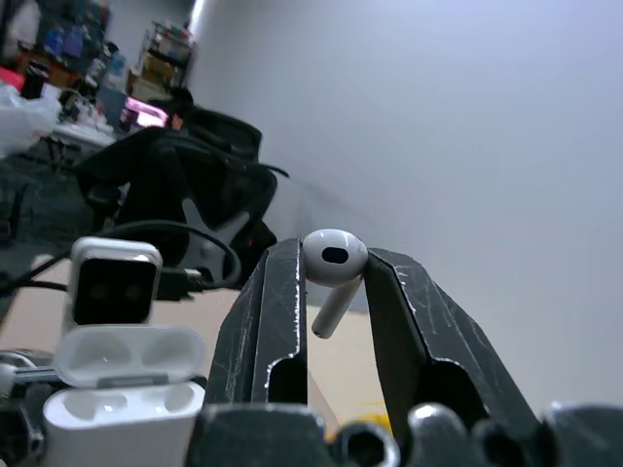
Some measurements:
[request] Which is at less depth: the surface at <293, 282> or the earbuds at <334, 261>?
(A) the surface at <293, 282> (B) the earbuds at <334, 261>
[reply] (A)
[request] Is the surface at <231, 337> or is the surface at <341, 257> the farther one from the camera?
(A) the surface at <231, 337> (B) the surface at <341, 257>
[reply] (B)
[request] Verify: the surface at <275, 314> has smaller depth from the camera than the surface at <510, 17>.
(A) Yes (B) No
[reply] (A)
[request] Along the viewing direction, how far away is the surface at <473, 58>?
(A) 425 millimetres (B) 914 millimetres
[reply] (B)
